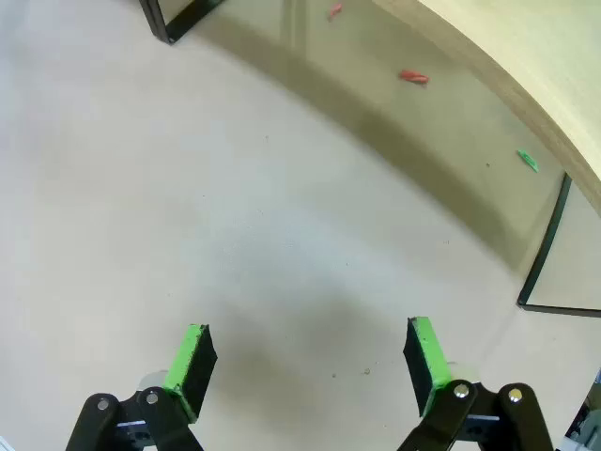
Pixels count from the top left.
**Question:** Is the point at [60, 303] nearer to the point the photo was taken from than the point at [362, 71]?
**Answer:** Yes

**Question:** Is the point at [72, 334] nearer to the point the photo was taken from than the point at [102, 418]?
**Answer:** No

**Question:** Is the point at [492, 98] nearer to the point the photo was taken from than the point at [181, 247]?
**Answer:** No

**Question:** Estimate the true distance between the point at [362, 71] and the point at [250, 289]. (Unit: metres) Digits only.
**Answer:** 0.200

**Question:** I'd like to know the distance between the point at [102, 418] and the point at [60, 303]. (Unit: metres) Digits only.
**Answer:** 0.196

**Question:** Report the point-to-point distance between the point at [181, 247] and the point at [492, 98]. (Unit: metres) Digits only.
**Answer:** 0.313

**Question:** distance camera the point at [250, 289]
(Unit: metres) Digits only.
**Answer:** 0.237

